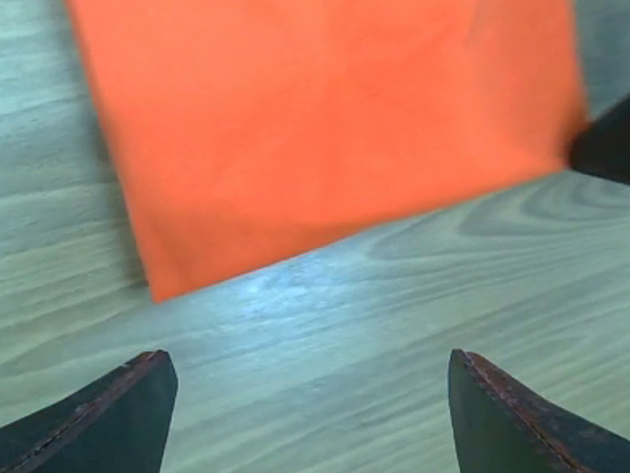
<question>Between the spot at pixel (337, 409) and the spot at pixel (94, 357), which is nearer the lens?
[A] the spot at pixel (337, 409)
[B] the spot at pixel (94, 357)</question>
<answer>B</answer>
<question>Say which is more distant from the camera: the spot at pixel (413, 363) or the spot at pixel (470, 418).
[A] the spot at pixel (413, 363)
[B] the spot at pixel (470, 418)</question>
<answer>A</answer>
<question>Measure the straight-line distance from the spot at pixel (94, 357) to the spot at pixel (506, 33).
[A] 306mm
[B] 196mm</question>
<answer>B</answer>
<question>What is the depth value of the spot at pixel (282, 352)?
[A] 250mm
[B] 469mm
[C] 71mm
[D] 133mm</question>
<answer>A</answer>
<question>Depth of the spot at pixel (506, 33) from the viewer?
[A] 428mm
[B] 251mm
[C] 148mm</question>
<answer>B</answer>
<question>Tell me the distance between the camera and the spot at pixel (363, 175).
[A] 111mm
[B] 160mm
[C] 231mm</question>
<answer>C</answer>
